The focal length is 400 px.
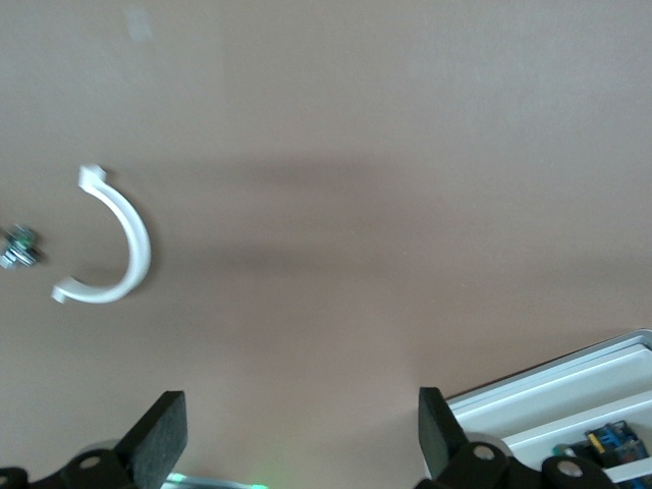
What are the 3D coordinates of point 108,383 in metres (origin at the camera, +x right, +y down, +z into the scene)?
(-0.330, 0.202, 0.586)

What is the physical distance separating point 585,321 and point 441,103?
295 mm

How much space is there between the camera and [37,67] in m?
0.436

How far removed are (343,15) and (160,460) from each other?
389 mm

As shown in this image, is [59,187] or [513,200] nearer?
[513,200]

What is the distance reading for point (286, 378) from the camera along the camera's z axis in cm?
53.4

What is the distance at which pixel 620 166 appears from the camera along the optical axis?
0.385 metres

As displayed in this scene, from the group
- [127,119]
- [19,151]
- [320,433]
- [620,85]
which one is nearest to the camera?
[620,85]

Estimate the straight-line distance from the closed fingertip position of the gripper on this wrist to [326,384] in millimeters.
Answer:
383

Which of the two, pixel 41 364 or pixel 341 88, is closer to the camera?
pixel 341 88

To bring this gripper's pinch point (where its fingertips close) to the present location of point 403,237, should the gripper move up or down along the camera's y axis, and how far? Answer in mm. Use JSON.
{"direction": "up", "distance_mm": 75}

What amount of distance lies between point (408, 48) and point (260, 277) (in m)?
0.300

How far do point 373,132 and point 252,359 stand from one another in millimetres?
332

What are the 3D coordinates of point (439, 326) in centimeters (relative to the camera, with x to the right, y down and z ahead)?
(13.3, 9.3, 47.4)

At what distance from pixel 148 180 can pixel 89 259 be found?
0.147 m

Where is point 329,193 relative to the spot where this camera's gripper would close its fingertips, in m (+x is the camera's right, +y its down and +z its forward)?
(0.011, -0.124, 0.273)

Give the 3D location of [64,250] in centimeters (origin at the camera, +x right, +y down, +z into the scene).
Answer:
(-34.8, 0.2, 51.5)

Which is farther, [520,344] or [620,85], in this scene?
[520,344]

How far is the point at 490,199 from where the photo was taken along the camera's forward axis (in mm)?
414

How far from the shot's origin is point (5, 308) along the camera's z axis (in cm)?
56.5

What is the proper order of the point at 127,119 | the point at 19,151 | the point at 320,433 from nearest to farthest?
1. the point at 127,119
2. the point at 19,151
3. the point at 320,433

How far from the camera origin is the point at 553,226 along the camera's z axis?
41.4cm

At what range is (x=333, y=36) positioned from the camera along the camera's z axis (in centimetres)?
38.3

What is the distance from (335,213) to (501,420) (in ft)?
1.045

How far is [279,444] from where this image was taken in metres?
0.579

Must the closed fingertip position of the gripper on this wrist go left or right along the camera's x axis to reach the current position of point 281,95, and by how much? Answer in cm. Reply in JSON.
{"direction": "left", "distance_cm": 3.9}

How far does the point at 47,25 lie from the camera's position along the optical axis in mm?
419
